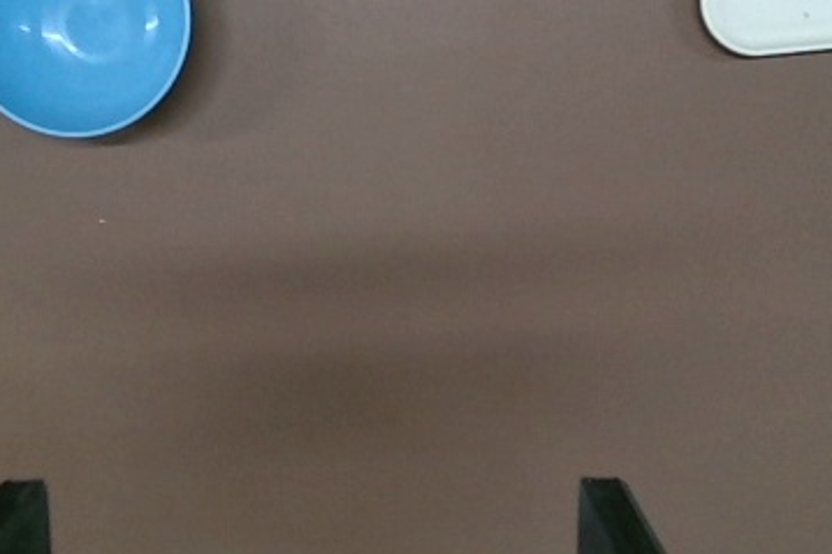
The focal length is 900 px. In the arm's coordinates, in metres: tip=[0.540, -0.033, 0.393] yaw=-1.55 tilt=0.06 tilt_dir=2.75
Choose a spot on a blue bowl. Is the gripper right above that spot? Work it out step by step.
Blue bowl: at (70, 17)
Spot straight below the gripper: (372, 167)
Error right in the image ~ -0.179 m
Error up in the image ~ 0.096 m
Image right, in the arm's axes = (cos(yaw), sin(yaw)) = (cos(-1.55), sin(-1.55)) = (0.021, -1.000)
Image up, in the arm's axes = (-sin(yaw), cos(yaw)) = (1.000, 0.021)
Move = error right * image right + error up * image up = -0.179 * (0.021, -1.000) + 0.096 * (1.000, 0.021) = (0.092, 0.181) m
Target = tip + move = (0.540, -0.033) + (0.092, 0.181) = (0.632, 0.148) m
Length of the move = sqrt(0.092**2 + 0.181**2) = 0.203 m
Lined up (within 0.02 m)? 0.203 >= 0.02, so no
